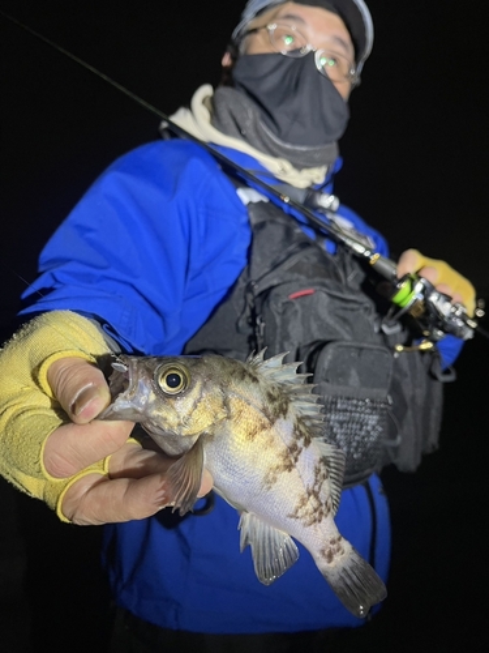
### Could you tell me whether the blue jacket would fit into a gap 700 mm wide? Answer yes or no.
yes

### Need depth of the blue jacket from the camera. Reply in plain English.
The blue jacket sits about 436 mm away.

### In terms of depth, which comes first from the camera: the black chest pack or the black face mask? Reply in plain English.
Should be the black chest pack.

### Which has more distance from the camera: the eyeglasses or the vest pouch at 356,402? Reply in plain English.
That would be the eyeglasses.

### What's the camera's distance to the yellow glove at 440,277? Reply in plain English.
Maybe 604 mm.

